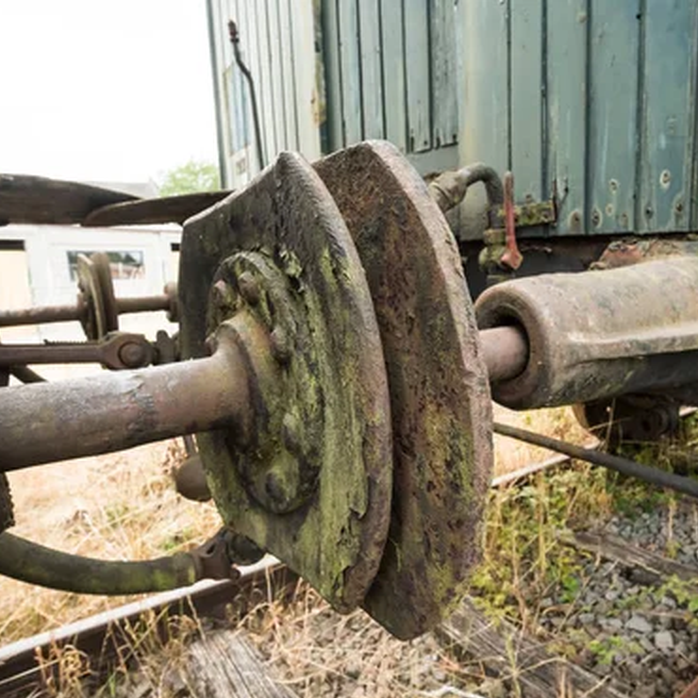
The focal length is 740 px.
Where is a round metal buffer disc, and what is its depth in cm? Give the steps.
Pixel: (421, 383)
Edges: (391, 146), (444, 617)
Apparent size = √((444 − 391)² + (617 − 146)²) = 474 px
Real size ≈ 38.2 cm
Depth = focal length × real size / apparent size = 740 × 38.2 / 474 = 59.6 cm
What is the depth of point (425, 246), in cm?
57.2
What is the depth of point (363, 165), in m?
0.617
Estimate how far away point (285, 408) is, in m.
0.657
